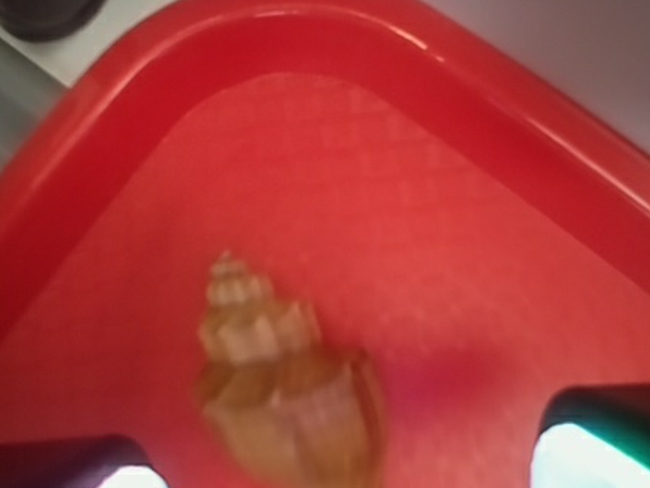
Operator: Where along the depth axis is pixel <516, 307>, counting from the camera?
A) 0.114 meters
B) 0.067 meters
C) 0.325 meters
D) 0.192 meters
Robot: A
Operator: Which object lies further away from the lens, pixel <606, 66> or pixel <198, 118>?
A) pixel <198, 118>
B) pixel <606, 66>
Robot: A
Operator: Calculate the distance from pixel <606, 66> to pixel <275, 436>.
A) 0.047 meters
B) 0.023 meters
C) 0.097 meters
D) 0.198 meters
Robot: C
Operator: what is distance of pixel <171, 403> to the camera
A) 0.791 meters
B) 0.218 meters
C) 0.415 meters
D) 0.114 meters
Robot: D
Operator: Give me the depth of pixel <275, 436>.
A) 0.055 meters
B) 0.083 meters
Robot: B
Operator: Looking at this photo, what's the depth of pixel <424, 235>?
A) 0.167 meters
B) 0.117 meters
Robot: B
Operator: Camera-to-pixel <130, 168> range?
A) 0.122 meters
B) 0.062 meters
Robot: A
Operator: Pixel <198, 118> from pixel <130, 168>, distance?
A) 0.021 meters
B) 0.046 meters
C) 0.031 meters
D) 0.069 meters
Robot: A
